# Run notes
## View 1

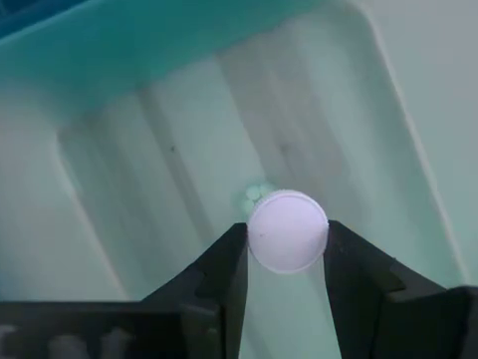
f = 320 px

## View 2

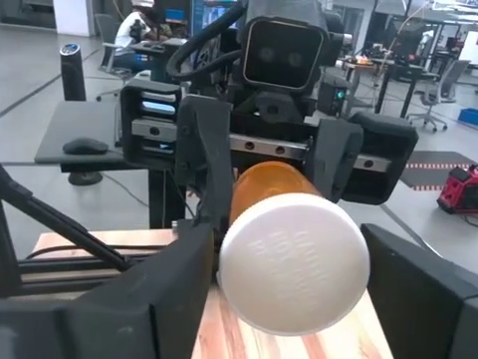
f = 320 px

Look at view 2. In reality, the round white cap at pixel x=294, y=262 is 4.4 centimetres wide.
